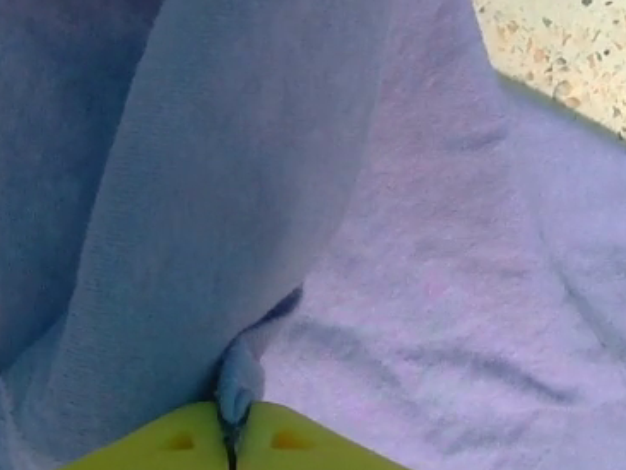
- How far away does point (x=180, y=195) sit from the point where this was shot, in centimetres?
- 11.1 centimetres
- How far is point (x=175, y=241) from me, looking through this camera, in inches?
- 4.4 inches
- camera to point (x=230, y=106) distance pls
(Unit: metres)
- 0.112 metres
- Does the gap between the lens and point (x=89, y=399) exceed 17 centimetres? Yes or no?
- no
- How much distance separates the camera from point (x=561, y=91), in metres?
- 0.171 metres
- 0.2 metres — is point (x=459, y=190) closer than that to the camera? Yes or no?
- yes
